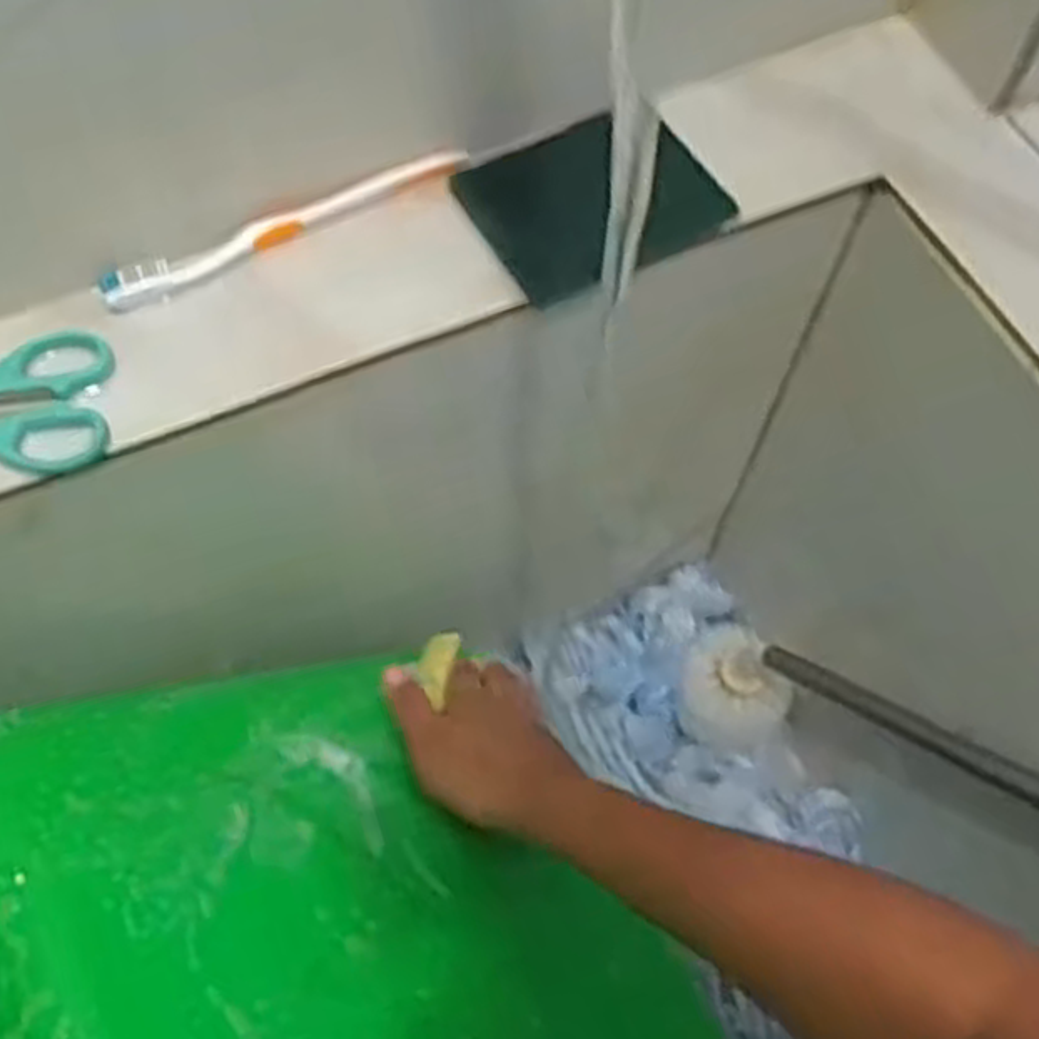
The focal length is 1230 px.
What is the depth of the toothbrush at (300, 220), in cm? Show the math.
Opposite edges: (99, 297), (469, 159)
Actual span across the line of sight ≈ 17.6 cm
Apparent span = √((469 − 99)² + (297 − 159)²) = 395 px
Distance = focal length × actual span ÷ apparent span = 1230 × 17.6 ÷ 395 = 54.8 cm
